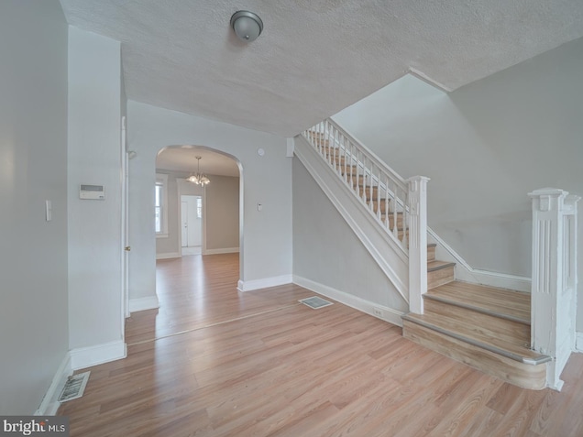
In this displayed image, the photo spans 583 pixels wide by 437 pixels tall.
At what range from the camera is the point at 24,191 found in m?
1.12

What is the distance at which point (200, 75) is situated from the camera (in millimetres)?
2313

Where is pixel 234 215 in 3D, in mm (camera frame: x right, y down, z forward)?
(-2065, -98, 8335)

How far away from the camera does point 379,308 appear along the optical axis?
2727 mm

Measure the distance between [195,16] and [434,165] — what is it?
10.0 feet

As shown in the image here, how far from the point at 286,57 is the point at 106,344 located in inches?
114

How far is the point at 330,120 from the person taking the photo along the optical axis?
360 cm

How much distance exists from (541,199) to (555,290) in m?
0.64

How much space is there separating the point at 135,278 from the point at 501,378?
3740mm

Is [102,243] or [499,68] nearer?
[102,243]

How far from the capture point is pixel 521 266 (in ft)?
7.93

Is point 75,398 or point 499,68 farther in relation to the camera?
point 499,68

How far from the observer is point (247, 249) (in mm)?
3758

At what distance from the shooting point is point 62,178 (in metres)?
1.68

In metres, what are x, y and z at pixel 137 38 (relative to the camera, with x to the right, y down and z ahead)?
(-1.24, -1.44, 1.86)

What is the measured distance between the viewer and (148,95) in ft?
8.89

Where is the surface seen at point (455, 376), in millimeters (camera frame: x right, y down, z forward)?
(1230, 1187, 1742)

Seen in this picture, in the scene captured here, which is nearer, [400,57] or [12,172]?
[12,172]

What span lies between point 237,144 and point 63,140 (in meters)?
2.18

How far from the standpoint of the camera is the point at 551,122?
85.6 inches

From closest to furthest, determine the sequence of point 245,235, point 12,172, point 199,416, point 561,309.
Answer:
point 12,172
point 199,416
point 561,309
point 245,235

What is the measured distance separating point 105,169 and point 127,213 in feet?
3.24

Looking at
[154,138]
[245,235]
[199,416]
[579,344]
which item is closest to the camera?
[199,416]
